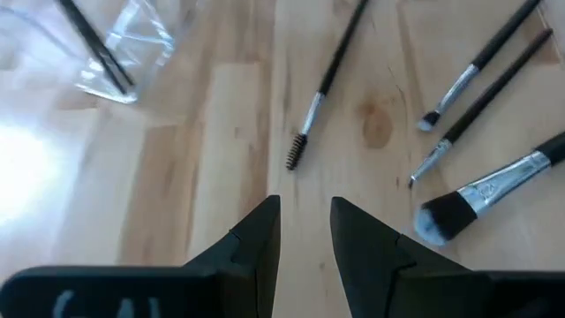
### If I wanted my jaws lined up with the slim makeup brush at pixel (426, 124), how far would I slide sideways (inches)? Reply in plain English.
The lateral shift required before the jaws line up with the slim makeup brush at pixel (426, 124) is 2.9 in right.

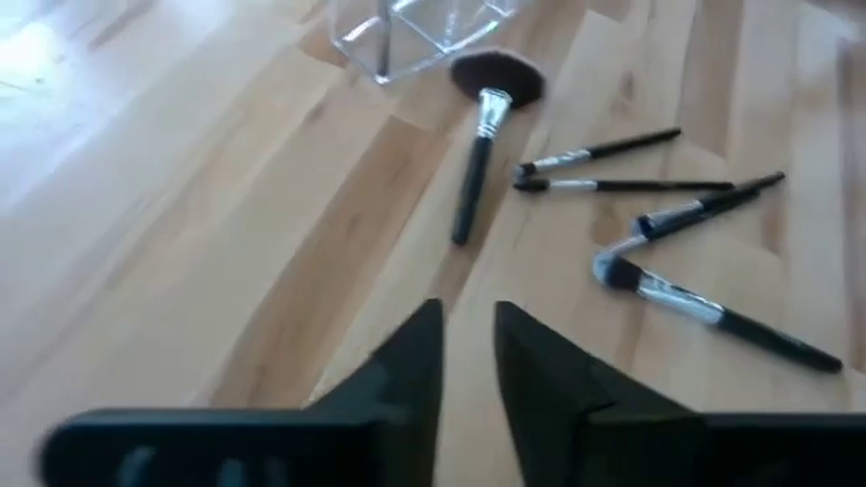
### If I wanted my jaws lined up with the silver ferrule at pixel (494, 100), how far would I slide sideways (inches)? Reply in plain English.
The lateral shift required before the jaws line up with the silver ferrule at pixel (494, 100) is 1.1 in right.

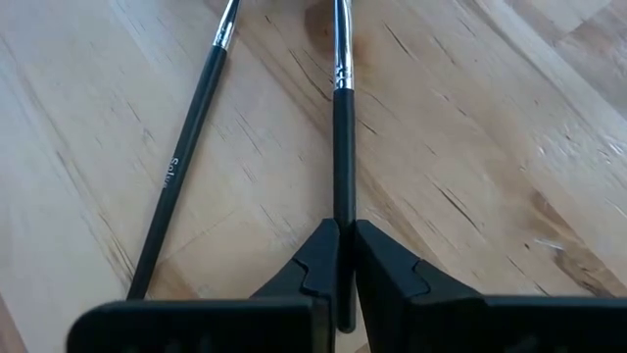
### If I wanted my jaws lined up with the silver ferrule at pixel (227, 23), how far would I slide sideways (inches)? Reply in plain English.
The lateral shift required before the jaws line up with the silver ferrule at pixel (227, 23) is 1.7 in left.

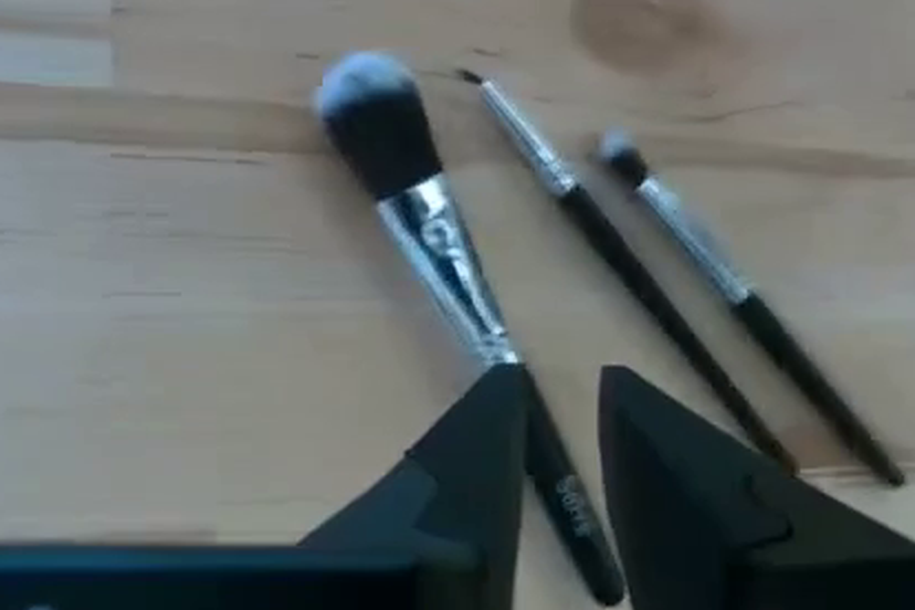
### If I wanted my jaws lined up with the makeup brush at pixel (619, 153), how far would I slide sideways (inches)? Reply in plain English.
The lateral shift required before the jaws line up with the makeup brush at pixel (619, 153) is 0.6 in right.

